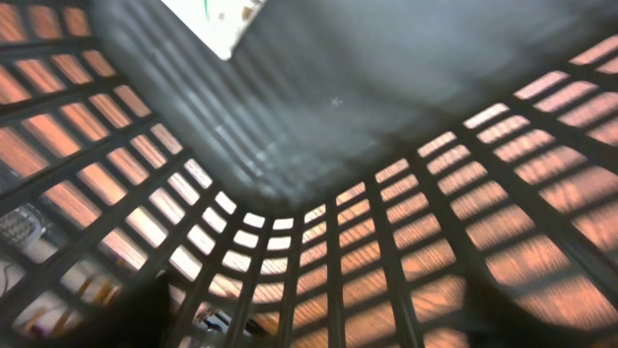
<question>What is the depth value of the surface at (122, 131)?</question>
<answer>21.2 cm</answer>
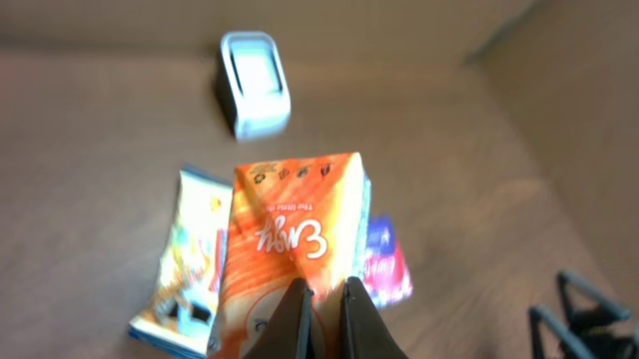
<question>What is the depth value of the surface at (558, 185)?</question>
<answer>86.5 cm</answer>
